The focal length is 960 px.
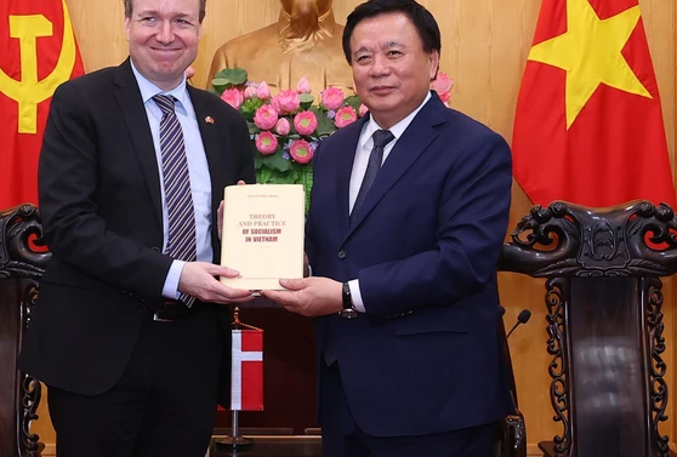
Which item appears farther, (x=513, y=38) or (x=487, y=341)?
(x=513, y=38)

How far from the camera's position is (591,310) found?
8.04ft

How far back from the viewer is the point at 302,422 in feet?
10.3

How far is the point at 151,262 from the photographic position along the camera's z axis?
1.87 meters

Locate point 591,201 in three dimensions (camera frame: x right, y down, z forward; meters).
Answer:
(1.00, -0.11, 3.85)

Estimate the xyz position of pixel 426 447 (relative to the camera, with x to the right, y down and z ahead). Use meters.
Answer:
(0.17, 0.42, 1.89)

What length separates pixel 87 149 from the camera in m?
1.94

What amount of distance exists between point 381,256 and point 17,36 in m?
2.47

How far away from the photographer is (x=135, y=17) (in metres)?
2.00

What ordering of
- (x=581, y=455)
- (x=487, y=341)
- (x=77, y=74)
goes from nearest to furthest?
(x=487, y=341)
(x=581, y=455)
(x=77, y=74)

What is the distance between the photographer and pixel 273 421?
3.13 meters

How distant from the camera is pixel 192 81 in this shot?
4.09 metres

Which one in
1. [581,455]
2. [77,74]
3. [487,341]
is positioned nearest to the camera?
[487,341]

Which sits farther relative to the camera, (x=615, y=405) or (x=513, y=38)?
(x=513, y=38)

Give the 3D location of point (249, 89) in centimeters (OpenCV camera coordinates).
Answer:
(-31, -48, 327)

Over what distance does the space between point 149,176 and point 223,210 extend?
0.17m

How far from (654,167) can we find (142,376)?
2.54 meters

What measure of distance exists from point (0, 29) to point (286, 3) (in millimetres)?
1163

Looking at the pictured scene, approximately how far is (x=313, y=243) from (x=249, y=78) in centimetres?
179

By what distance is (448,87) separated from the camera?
10.7 feet

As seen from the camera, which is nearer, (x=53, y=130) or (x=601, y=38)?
(x=53, y=130)

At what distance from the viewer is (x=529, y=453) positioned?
13.7 feet

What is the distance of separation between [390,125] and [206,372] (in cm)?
65
